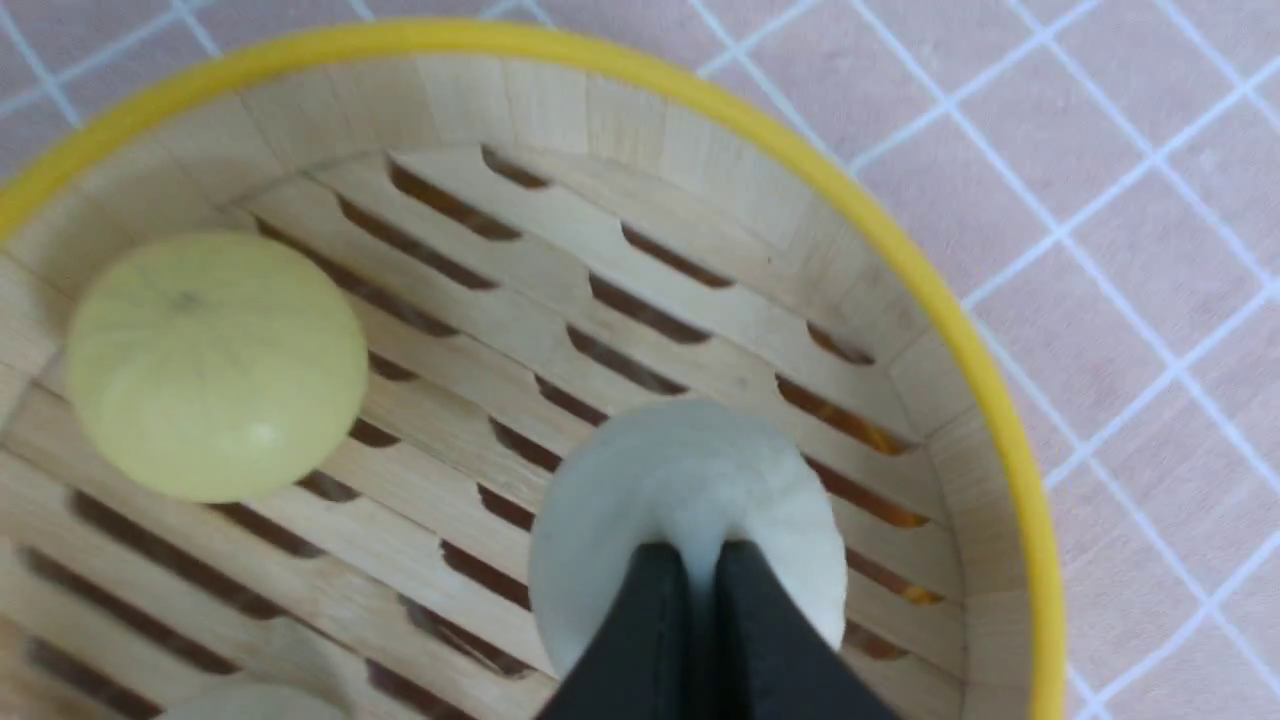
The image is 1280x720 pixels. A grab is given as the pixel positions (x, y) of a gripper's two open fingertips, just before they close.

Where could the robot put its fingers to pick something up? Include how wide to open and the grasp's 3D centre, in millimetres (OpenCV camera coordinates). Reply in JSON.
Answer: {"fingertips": [[121, 528], [363, 251]], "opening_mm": 77, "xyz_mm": [-89, 1, 198]}

